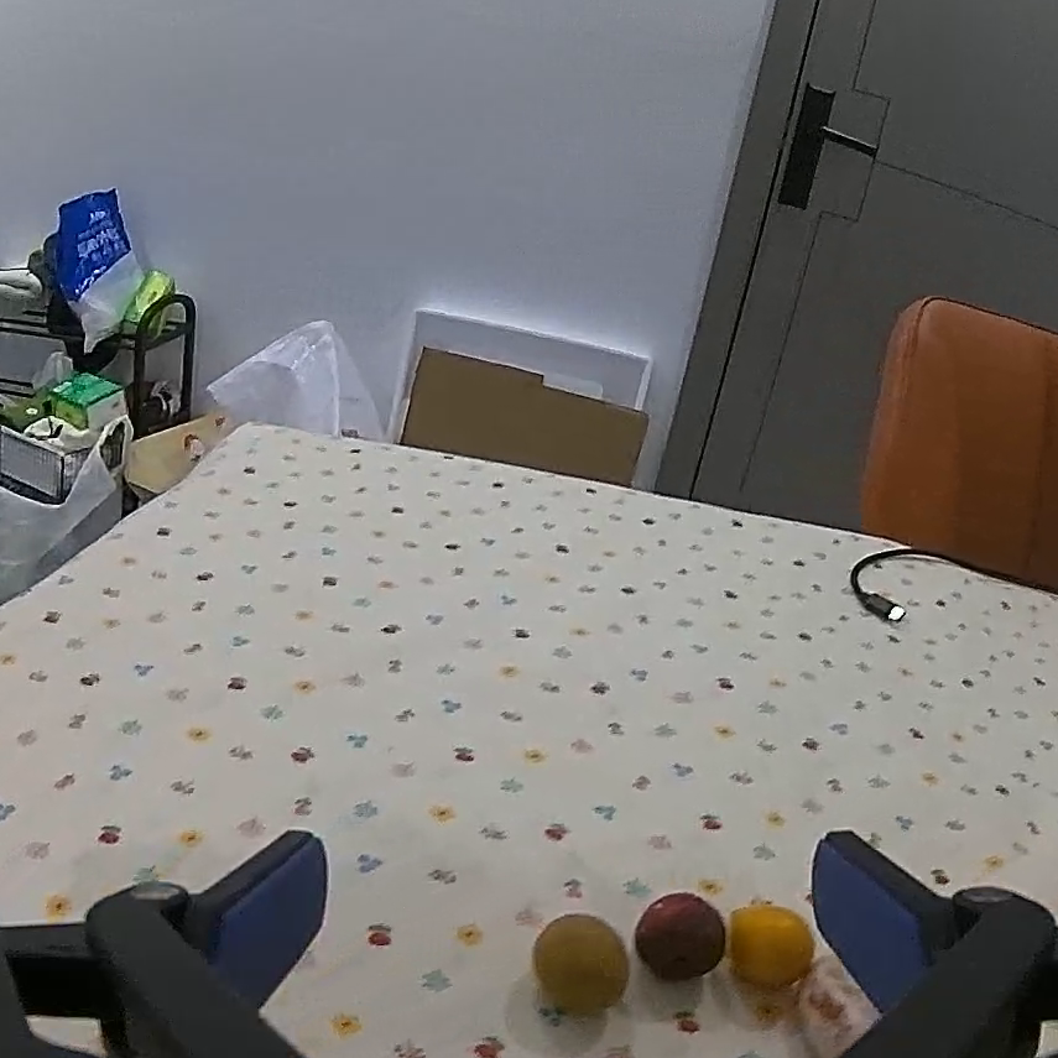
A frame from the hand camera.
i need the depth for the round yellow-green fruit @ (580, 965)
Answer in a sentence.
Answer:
In this image, the depth of the round yellow-green fruit @ (580, 965) is roughly 231 millimeters.
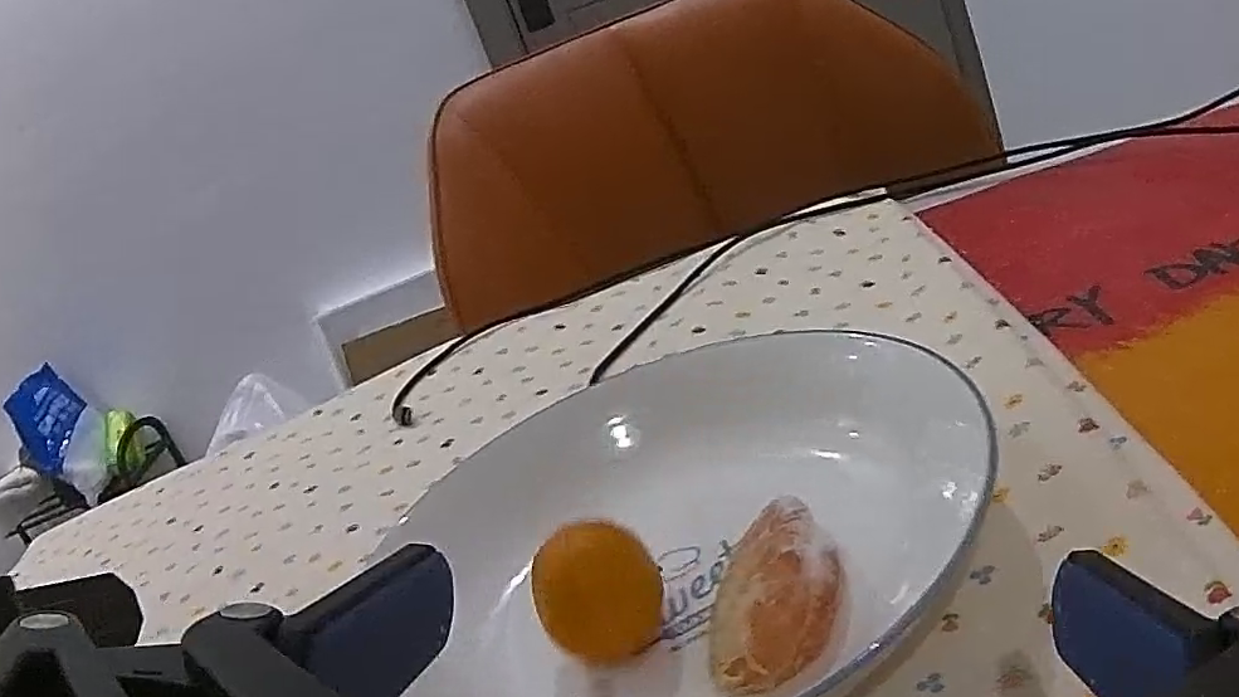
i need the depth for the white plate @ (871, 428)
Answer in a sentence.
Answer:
In this image, the depth of the white plate @ (871, 428) is roughly 313 millimeters.
